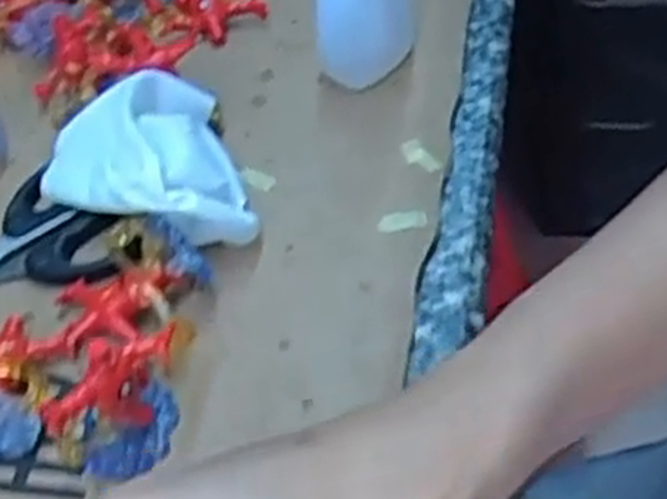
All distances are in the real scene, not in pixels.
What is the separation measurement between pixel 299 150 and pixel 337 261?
0.07m

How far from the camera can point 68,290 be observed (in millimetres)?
396

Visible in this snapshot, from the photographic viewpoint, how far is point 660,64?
1.12m

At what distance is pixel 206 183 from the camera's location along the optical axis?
0.40m

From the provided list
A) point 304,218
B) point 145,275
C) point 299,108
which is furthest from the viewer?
point 299,108

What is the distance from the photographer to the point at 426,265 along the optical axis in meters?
0.40

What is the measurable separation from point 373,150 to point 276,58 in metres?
0.08

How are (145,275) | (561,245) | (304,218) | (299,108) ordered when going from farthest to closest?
(561,245) → (299,108) → (304,218) → (145,275)

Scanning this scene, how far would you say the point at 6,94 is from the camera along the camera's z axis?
1.600 ft

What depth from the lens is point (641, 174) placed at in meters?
1.22

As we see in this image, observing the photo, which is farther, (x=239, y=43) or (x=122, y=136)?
(x=239, y=43)

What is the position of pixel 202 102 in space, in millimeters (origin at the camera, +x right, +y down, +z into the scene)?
(-53, -60, 434)

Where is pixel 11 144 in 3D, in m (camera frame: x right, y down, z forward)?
(-0.140, -0.046, 0.467)

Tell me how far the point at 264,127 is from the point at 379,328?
0.12 m

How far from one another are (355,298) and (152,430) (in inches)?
3.34

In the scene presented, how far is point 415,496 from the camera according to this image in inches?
9.23

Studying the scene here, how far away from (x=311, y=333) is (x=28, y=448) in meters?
0.10

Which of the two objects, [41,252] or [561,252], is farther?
[561,252]

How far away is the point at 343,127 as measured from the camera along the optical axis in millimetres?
451

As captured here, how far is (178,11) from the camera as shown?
1.643 feet

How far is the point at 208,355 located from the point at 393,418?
0.14m

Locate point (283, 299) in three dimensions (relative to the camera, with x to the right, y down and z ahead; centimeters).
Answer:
(-1.8, 1.8, 39.0)

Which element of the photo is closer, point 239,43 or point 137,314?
point 137,314
